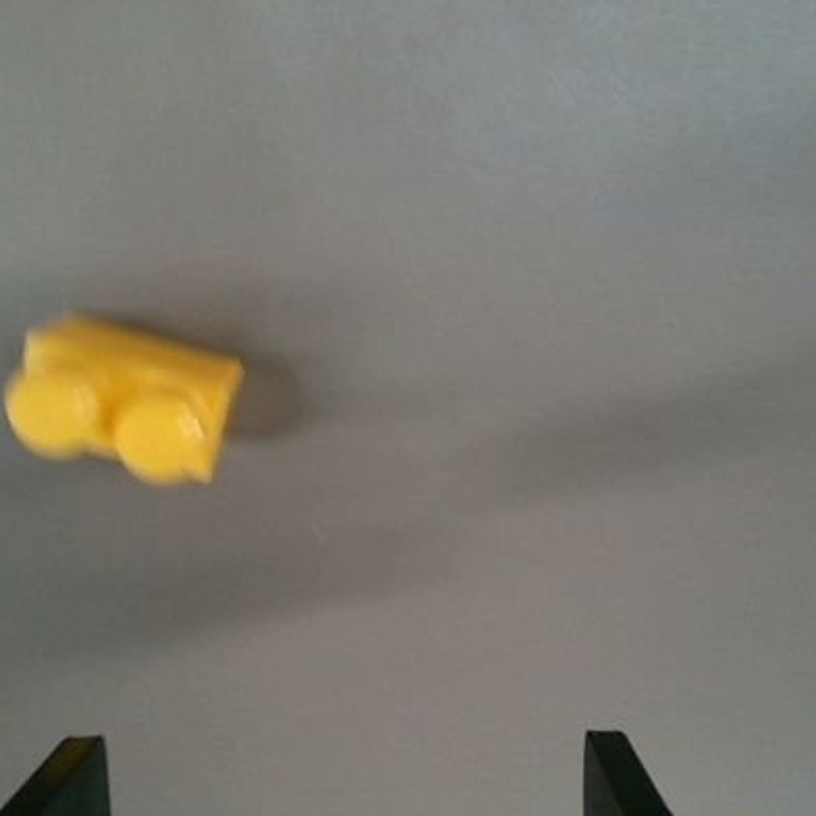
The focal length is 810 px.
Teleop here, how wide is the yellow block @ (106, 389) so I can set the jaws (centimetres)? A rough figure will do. 6 cm.
